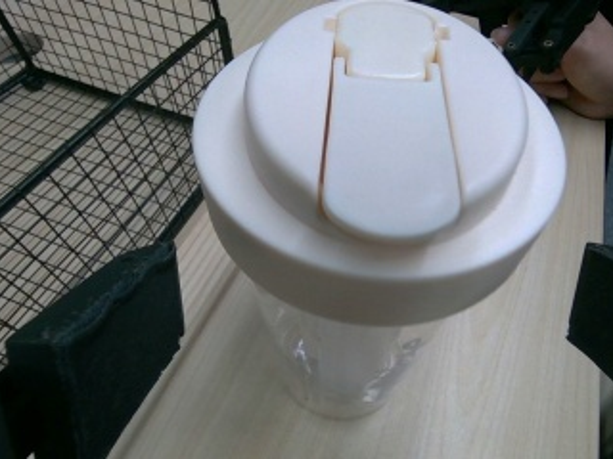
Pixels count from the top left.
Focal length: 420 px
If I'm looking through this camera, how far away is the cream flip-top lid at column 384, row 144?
7.8cm
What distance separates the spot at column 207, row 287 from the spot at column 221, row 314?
2.1cm
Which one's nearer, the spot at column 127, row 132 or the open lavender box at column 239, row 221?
I can't find the open lavender box in this picture.
